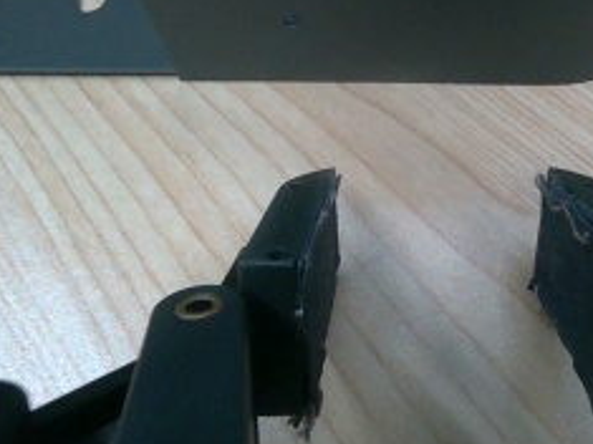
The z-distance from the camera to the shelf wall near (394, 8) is 11.2 centimetres.
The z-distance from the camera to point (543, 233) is 8.5 centimetres.
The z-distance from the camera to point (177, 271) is 11.9 centimetres.
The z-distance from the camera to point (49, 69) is 15.1 centimetres.
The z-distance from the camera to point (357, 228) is 11.6 centimetres.
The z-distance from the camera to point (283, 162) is 12.7 centimetres.
